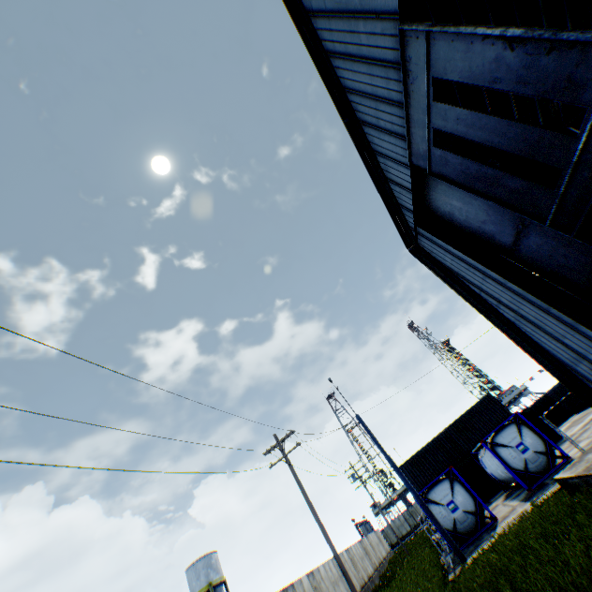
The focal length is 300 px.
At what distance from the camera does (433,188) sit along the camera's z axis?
13.0 meters

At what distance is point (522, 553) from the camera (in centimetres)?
908

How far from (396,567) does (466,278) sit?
2919 centimetres

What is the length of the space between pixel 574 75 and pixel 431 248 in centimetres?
955

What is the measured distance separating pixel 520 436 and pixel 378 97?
19.4 m

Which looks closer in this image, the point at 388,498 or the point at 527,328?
the point at 527,328

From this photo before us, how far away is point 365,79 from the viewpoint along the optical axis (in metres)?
11.3

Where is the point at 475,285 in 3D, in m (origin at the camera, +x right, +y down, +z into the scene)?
(8.48, -0.51, 14.14)

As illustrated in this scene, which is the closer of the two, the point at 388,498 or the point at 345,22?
the point at 345,22

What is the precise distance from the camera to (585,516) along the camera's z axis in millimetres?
7510

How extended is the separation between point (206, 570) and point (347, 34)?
52.2m

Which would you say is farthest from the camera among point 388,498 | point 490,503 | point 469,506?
point 388,498

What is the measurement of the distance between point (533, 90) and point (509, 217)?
4.71m

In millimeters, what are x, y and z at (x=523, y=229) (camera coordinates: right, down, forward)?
(7887, -2326, 10400)

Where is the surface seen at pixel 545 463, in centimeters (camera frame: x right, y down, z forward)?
(1377, 921, 1648)

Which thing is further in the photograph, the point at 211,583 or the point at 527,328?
the point at 211,583

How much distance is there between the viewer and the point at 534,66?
258 inches

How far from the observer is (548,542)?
838 centimetres

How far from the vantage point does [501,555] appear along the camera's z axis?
31.2ft

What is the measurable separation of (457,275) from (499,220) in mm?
4298

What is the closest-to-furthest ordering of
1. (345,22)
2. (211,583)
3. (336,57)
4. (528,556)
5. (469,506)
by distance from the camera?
(528,556), (345,22), (336,57), (469,506), (211,583)

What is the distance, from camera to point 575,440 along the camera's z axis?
19.1m

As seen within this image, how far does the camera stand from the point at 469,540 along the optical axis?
15878 millimetres
